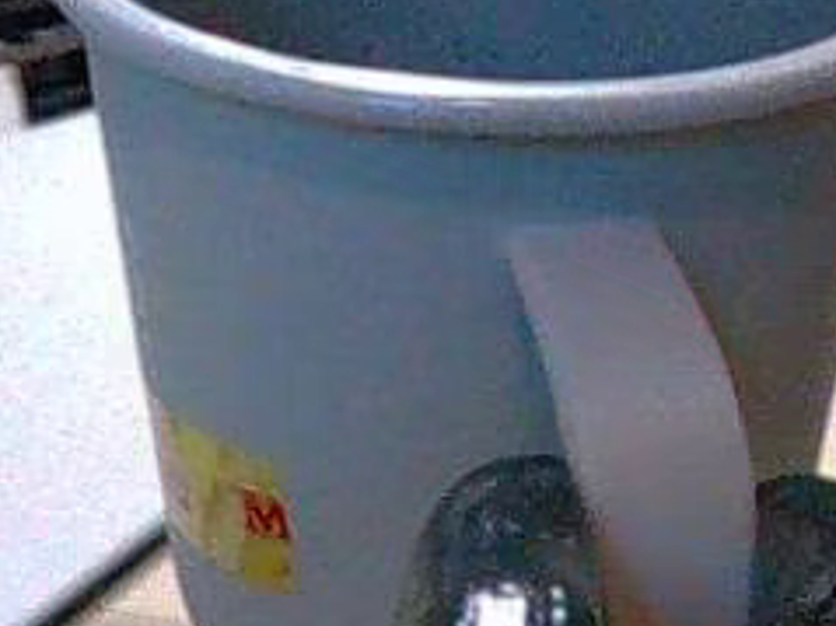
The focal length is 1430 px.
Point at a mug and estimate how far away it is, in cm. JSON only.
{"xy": [494, 113], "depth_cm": 9.9}
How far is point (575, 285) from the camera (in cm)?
9.9
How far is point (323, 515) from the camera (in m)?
0.126
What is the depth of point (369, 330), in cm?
11.2
